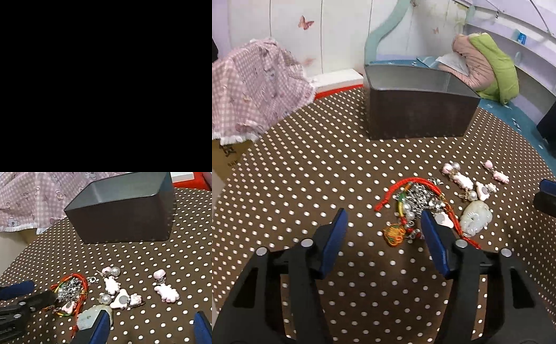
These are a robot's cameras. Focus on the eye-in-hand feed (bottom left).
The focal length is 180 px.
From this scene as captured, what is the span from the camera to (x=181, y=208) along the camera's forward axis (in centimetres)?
26.2

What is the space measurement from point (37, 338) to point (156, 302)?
0.156 m

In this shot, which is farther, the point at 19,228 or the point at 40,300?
the point at 19,228

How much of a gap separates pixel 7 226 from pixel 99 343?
1089mm

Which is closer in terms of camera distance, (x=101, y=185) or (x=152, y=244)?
(x=152, y=244)

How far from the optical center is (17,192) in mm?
851

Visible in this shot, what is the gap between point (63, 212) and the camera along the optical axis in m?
0.847

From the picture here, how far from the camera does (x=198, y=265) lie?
179 mm

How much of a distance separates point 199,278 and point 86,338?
13.3cm

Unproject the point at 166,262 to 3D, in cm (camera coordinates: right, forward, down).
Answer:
(6.9, 20.1, 0.5)

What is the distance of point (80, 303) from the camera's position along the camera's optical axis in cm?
20.7

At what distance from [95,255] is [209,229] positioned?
0.162 m

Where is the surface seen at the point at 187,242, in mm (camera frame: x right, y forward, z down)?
(99, 209, -20)

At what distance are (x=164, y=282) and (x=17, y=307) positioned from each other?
15.7 centimetres

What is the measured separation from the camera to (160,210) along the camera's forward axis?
0.199m

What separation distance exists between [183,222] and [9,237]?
1075 mm

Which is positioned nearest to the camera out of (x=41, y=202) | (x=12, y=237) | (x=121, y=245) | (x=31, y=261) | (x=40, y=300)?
(x=40, y=300)

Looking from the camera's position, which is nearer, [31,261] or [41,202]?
[31,261]

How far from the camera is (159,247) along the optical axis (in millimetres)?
223

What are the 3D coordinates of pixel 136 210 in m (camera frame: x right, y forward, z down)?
(0.035, 0.210, -0.056)

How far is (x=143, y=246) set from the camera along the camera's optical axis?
23.8 cm

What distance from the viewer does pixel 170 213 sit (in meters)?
0.231

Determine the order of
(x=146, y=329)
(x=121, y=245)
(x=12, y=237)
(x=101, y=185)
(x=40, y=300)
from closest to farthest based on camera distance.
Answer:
1. (x=146, y=329)
2. (x=40, y=300)
3. (x=121, y=245)
4. (x=101, y=185)
5. (x=12, y=237)
